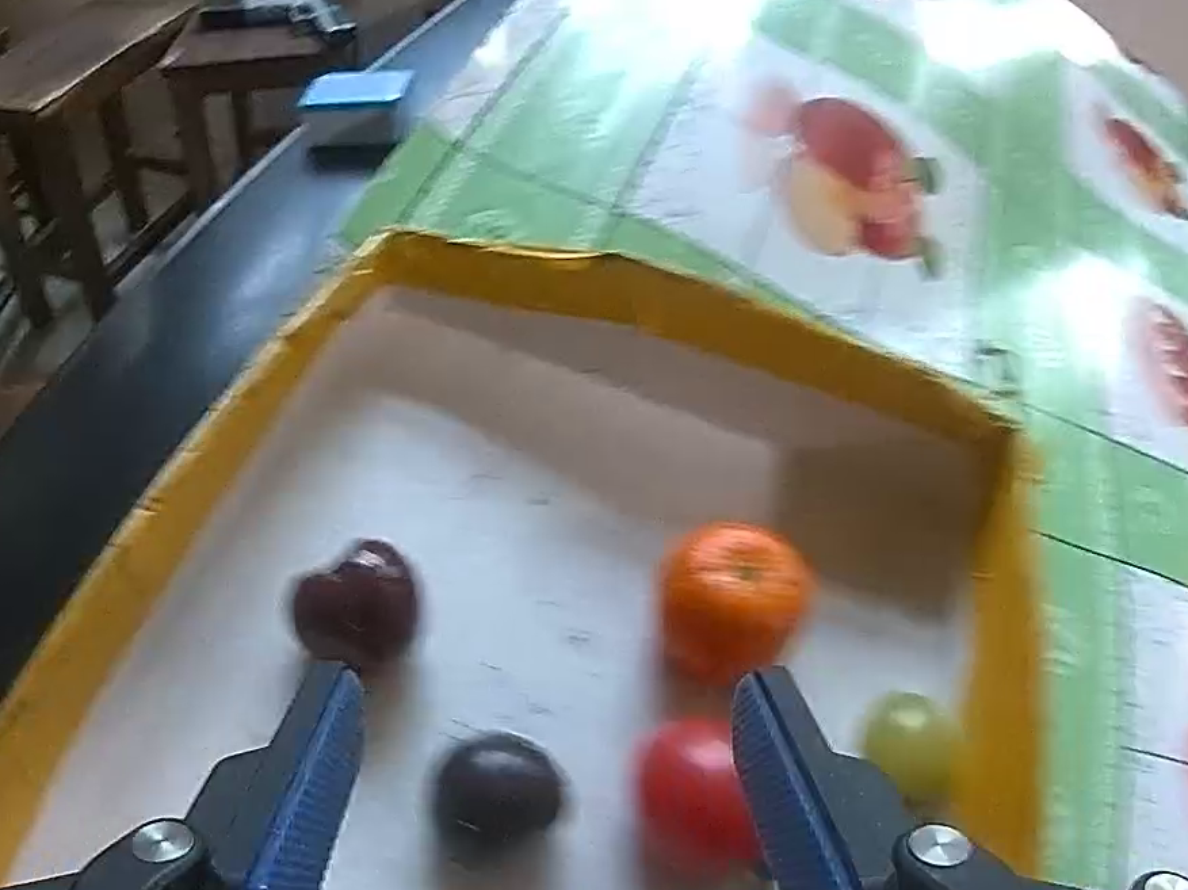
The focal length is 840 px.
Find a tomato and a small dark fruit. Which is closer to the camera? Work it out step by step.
Tomato: at (694, 816), depth: about 15.0 cm
Small dark fruit: at (355, 614), depth: about 17.2 cm
Comparison: 15.0 < 17.2
Closer: tomato
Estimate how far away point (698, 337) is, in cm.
21.7
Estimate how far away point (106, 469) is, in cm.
21.4
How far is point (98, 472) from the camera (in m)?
0.21
